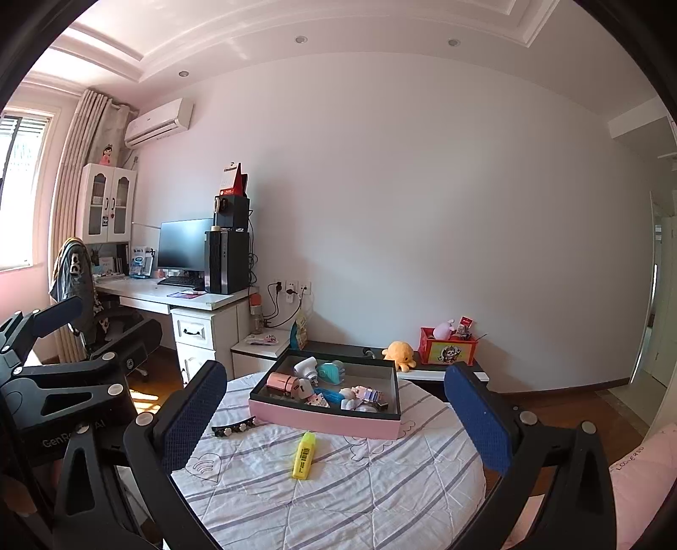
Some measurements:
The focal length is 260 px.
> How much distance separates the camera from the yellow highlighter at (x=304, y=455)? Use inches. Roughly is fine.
~14 inches
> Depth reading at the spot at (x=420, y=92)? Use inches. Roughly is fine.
~55 inches
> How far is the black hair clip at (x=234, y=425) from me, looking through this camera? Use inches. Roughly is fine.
~16 inches
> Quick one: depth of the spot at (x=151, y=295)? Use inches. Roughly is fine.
~51 inches
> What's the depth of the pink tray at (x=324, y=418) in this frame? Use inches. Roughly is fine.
~17 inches
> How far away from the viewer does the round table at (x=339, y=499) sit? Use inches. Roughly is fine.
~11 inches
